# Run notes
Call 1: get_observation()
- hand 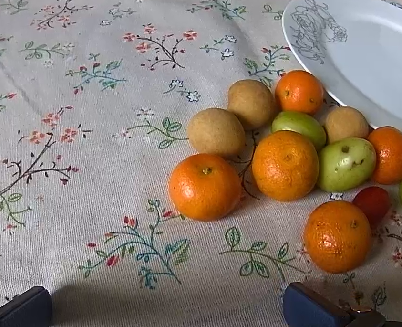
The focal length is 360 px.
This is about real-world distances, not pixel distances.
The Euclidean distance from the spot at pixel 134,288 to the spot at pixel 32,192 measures 7.8 cm.
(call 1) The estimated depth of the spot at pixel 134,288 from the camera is 15.0 cm.
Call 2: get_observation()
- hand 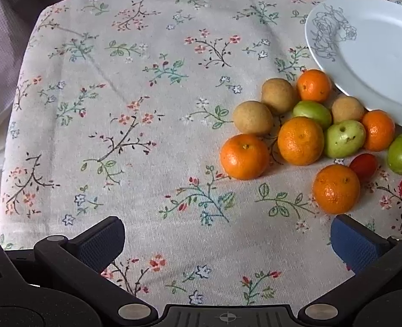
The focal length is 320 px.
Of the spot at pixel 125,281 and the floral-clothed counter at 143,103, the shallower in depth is the spot at pixel 125,281.
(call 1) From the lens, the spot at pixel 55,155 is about 19.0 cm away.
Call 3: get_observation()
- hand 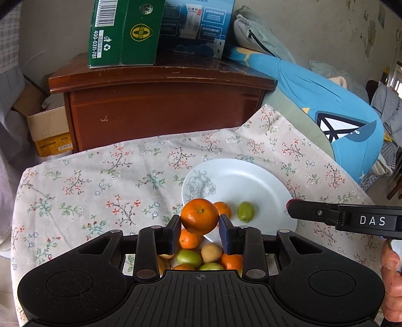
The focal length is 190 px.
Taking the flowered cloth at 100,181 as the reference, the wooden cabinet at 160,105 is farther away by 5.6 cm.
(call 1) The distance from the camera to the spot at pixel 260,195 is 18.3 cm.
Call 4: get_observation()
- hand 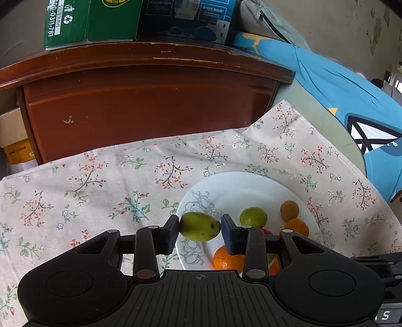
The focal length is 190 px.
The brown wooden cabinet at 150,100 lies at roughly 24.6 cm from the camera.
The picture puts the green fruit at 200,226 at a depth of 14.4 cm.
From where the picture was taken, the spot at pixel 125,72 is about 19.7 cm away.
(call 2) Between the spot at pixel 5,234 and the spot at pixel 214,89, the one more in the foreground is the spot at pixel 5,234.
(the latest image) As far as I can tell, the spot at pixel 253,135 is 38.4 cm from the camera.
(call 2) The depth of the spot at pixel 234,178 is 22.8 cm.
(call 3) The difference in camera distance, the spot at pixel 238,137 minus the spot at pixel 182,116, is 6.6 cm.
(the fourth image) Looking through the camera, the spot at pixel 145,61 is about 18.7 cm away.
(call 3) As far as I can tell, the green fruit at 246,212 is 27.2 cm from the camera.
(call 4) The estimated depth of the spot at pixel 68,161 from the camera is 22.9 cm.
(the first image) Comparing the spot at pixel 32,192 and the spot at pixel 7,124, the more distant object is the spot at pixel 7,124.
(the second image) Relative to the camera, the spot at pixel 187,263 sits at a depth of 20.0 cm.
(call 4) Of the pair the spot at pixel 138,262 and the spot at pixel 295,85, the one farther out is the spot at pixel 295,85.
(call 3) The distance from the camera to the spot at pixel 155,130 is 38.3 cm.
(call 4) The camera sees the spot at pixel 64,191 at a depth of 20.0 cm.
